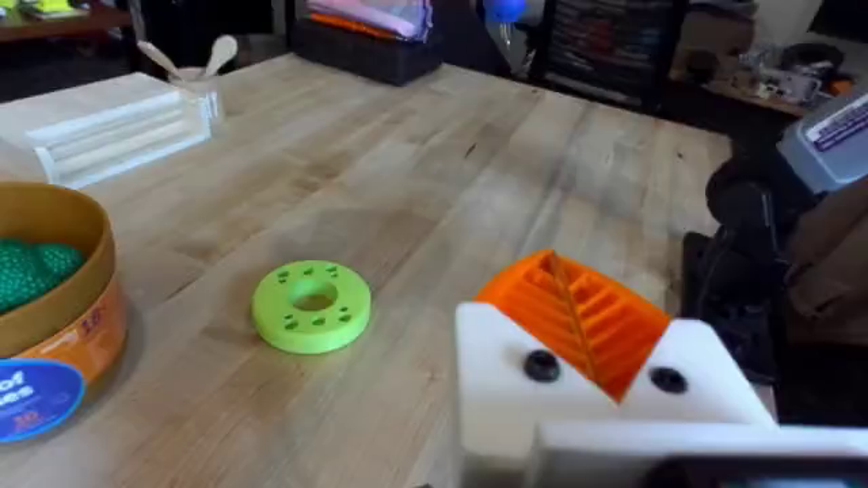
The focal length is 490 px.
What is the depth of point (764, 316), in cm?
44.9
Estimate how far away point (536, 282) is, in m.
0.156
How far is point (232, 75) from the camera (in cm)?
81.4
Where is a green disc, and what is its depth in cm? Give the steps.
Position in the image: (312, 296)
Endpoints: (252, 307), (370, 307)
Size in the image = 370 − 252 = 118 px
Actual size ≈ 8.9 cm
Distance = focal length × actual size ÷ size in the image = 490 × 8.9 ÷ 118 = 37.0 cm
